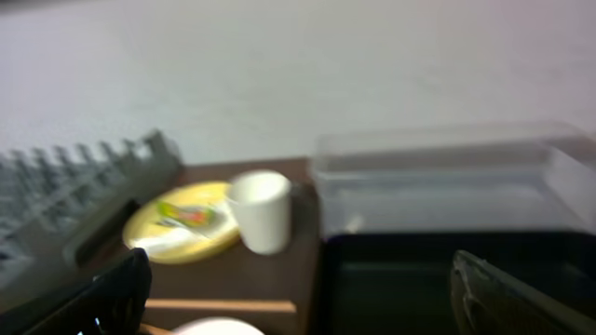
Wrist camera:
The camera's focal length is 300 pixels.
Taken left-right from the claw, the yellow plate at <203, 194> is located 16 cm to the left.
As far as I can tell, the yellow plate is 51 cm from the camera.
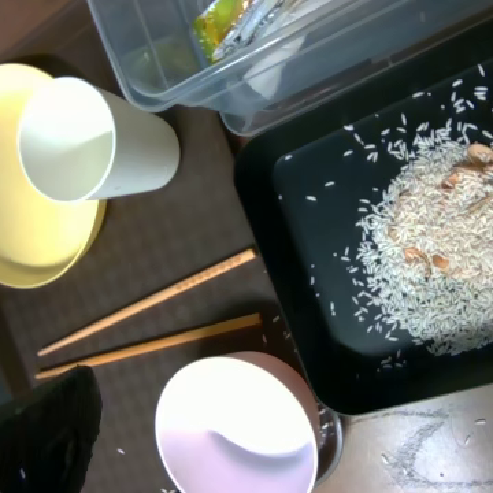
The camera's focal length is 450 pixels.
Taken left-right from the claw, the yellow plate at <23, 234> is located 26 cm to the left.
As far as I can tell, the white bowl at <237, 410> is 34 cm from the camera.
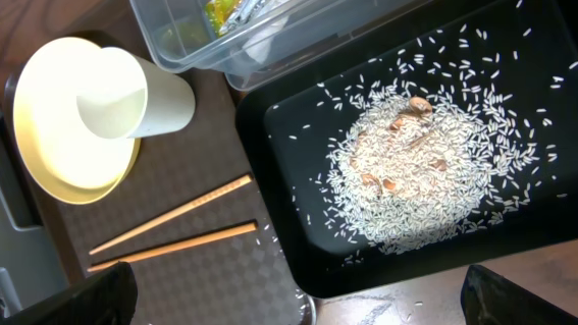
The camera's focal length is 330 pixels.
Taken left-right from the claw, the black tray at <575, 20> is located 20 cm to the right.
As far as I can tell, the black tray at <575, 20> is 23 cm from the camera.
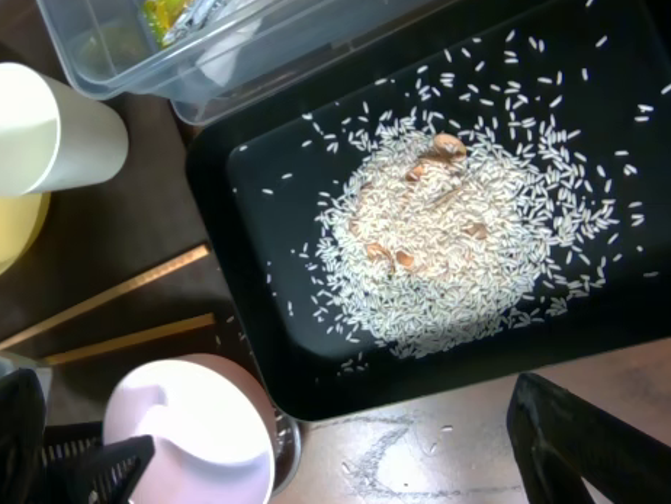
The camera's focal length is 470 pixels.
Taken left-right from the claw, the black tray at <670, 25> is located 20 cm to the right.
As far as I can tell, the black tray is 23 cm from the camera.
